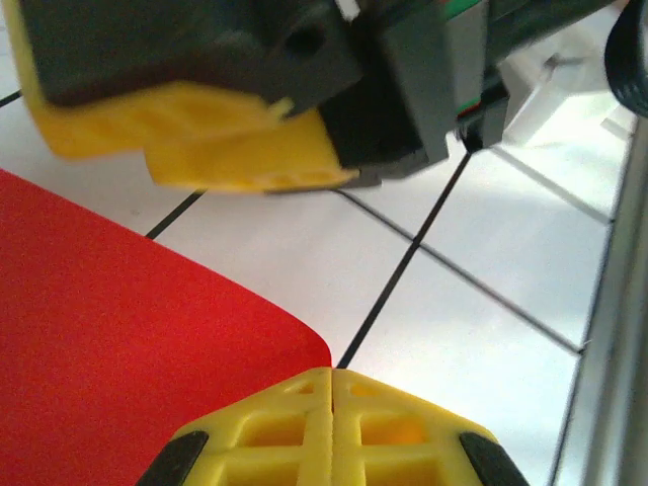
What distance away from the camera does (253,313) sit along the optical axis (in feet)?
0.55

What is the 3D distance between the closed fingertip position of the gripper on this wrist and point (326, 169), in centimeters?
5.6

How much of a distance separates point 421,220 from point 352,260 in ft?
0.16

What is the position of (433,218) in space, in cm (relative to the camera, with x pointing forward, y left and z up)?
(21.9, -6.1, 1.5)

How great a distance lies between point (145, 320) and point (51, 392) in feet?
0.12

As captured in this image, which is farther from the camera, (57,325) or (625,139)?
(625,139)

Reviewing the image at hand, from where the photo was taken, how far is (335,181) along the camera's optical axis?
0.380ft

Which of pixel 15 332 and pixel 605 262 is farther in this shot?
pixel 605 262

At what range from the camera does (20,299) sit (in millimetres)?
151

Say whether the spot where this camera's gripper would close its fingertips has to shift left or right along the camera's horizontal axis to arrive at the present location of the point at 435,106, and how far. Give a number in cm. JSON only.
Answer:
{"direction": "right", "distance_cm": 2.0}

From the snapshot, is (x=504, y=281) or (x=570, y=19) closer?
(x=570, y=19)

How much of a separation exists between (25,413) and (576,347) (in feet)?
0.78

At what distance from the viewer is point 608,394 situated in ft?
0.63

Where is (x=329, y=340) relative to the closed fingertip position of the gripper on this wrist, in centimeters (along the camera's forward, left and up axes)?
(7.8, -0.2, -0.7)

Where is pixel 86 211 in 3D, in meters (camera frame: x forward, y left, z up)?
(0.173, 0.103, 0.015)

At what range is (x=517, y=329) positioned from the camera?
19.7 cm

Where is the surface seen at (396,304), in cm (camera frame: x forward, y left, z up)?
(18.8, -3.5, -2.8)

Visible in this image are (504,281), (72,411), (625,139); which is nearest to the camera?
(72,411)

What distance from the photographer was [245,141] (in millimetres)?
114

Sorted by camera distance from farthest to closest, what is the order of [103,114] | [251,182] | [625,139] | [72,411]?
[625,139]
[72,411]
[251,182]
[103,114]

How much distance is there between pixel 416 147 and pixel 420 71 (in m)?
0.04

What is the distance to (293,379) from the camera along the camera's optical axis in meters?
0.08

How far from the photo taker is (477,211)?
0.23m

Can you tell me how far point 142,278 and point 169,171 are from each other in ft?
0.20

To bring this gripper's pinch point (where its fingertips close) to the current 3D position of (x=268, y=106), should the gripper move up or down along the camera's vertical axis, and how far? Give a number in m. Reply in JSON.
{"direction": "up", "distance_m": 0.057}

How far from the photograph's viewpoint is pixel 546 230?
0.769 feet

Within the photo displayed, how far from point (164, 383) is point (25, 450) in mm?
45
